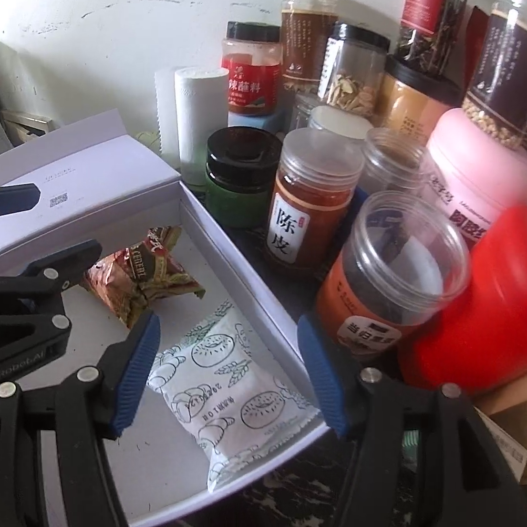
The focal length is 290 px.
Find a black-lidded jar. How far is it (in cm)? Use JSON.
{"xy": [244, 155], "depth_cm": 25.2}
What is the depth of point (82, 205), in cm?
23.0
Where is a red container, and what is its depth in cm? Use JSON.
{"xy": [469, 332], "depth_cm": 13.0}
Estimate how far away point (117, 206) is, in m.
0.237
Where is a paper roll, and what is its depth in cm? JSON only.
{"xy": [199, 88], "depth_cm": 24.7}
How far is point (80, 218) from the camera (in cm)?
22.4
